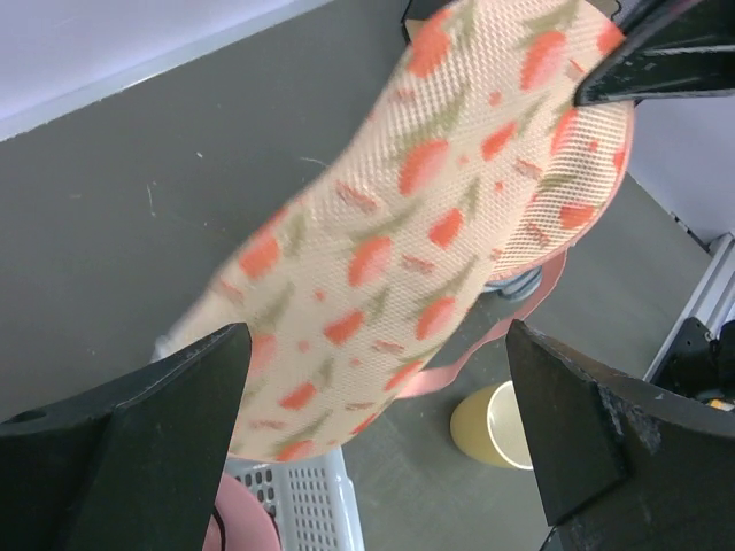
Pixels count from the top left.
1. Can you tell how far the spot at pixel (673, 459) is from the camera, in centimeters?
6.5
2. Is it more than 20 centimetres from the camera to the spot at pixel (539, 284)? Answer yes or no.
yes
3. Give me the range from the camera to the spot at pixel (52, 343). (Unit: centimeters)
41.5
4. depth from camera for the spot at pixel (129, 121)
(Unit: centimeters)
51.6
5. Tell me how far into the scene the spot at pixel (29, 178) sits, measured from the camera. (Unit: centimeters)
46.1
6. Need depth of the spot at pixel (574, 115) from the camera. (Unit: centimeters)
24.9
7. how about the spot at pixel (275, 410), is it farther than 20 centimetres from the camera
Answer yes or no.
yes
